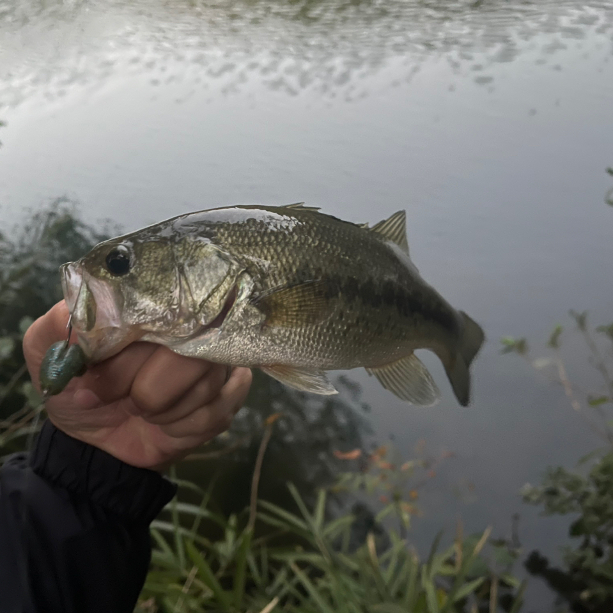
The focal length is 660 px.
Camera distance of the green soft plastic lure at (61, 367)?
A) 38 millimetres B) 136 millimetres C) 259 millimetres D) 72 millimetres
C
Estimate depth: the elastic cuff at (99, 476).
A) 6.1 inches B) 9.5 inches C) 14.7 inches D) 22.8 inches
C
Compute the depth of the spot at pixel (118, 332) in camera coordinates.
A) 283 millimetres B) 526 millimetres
A
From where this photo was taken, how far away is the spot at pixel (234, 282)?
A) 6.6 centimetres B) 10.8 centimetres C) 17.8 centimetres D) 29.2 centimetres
D
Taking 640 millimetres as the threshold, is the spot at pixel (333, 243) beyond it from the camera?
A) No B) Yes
A
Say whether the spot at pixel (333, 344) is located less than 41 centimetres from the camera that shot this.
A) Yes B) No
A
